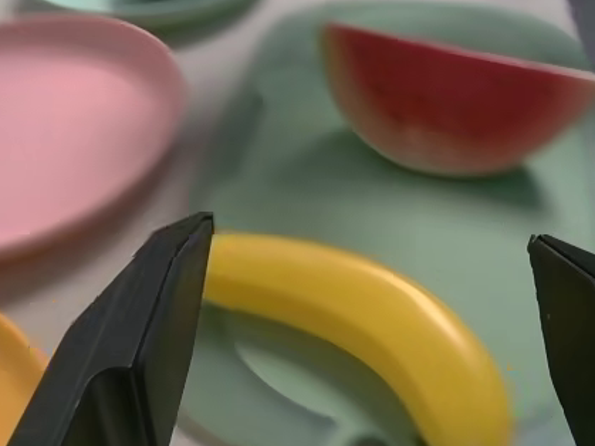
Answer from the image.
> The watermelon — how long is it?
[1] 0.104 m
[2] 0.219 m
1
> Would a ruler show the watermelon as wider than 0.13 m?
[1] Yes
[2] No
2
